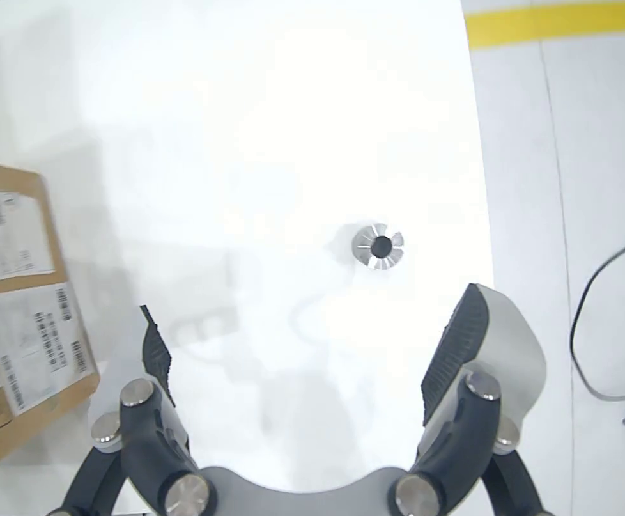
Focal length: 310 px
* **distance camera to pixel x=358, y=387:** 31.8 cm
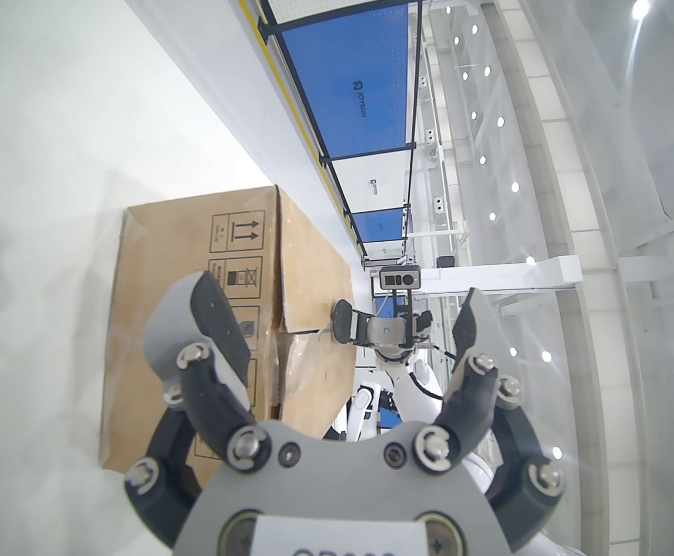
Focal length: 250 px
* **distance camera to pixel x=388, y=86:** 218.0 cm
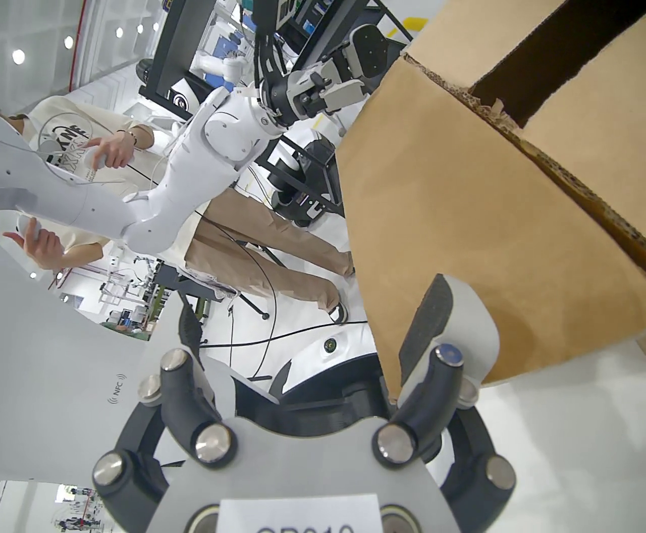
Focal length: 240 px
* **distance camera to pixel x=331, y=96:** 28.3 cm
